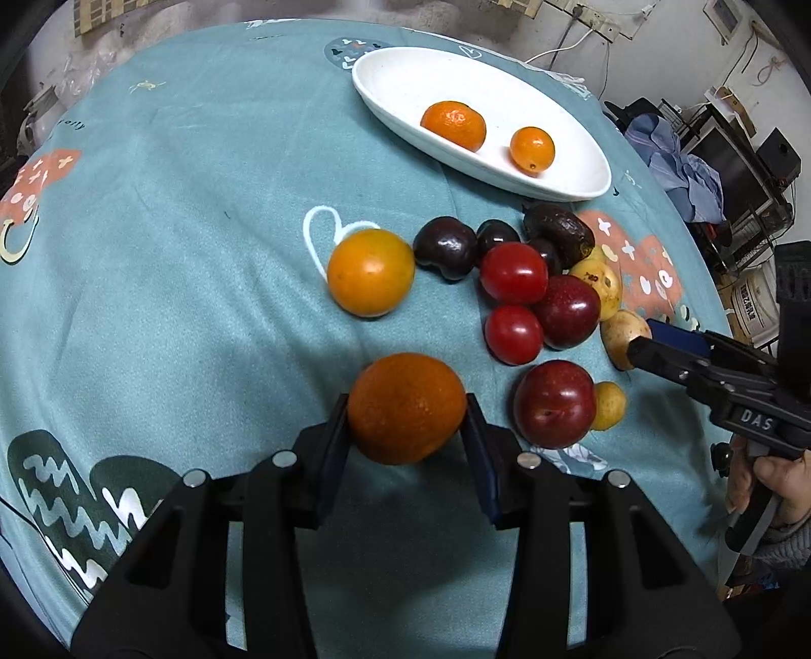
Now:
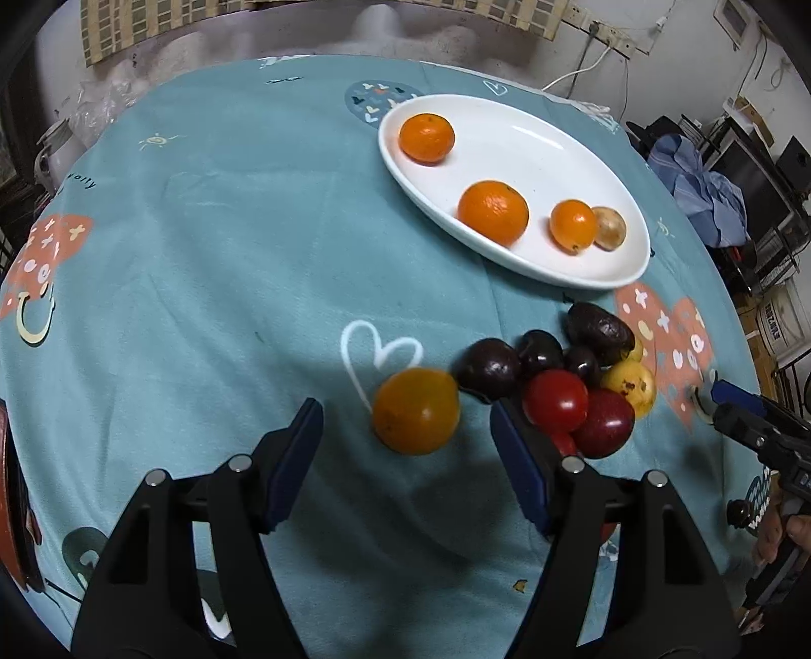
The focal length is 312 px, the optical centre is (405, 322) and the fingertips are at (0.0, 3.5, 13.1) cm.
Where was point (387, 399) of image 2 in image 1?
[338, 257]
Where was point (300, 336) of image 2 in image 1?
[265, 216]
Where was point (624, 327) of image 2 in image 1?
[582, 224]
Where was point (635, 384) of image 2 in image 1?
[598, 277]
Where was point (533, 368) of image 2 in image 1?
[490, 247]
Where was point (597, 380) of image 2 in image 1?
[558, 273]
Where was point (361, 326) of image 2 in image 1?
[323, 210]
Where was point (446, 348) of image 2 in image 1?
[403, 232]
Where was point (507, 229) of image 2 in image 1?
[464, 137]
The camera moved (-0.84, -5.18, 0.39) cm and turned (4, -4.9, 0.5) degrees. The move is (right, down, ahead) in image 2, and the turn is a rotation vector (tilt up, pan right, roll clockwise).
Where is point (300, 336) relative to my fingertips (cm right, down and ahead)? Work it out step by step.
Match in image 1: (265, 216)
Lens distortion: too large to triangulate
Depth ≈ 15.3 cm
Right of the camera ≈ -5.4 cm
Down from the camera ≈ 0.7 cm
Offset = (right, down, depth) - fingertips = (-5.4, 0.7, 15.3) - (0.0, 3.5, 13.1) = (-5.4, -2.8, 2.2) cm
Between the fingers? no
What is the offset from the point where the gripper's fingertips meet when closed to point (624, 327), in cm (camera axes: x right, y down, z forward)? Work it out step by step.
Match in image 1: (582, 224)
Lens distortion: too large to triangulate
Depth ≈ 15.0 cm
Right of the camera ≈ 12.9 cm
Down from the camera ≈ 0.3 cm
Offset = (right, down, depth) - fingertips = (12.9, 0.3, 15.0) - (0.0, 3.5, 13.1) = (12.9, -3.2, 1.9) cm
Between the fingers? no
